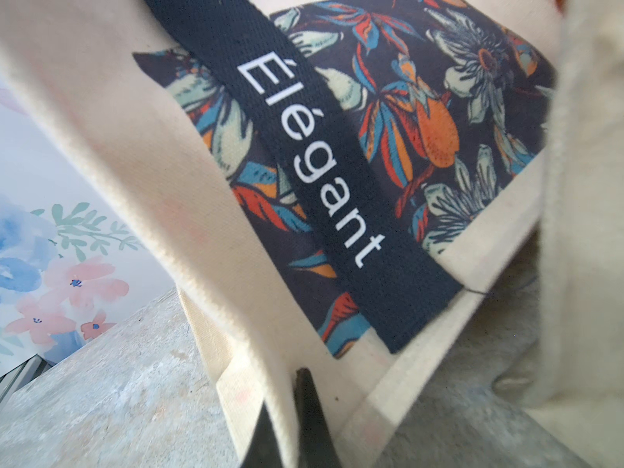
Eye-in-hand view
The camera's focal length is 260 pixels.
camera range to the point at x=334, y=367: 9.5 cm.
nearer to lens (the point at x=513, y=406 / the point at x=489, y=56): The point at x=513, y=406.
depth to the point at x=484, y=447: 11.3 cm.
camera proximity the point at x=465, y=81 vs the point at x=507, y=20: The point at x=465, y=81.
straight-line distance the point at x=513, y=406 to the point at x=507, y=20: 21.3 cm.
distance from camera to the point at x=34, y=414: 28.0 cm.
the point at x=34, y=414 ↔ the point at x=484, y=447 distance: 43.0 cm.
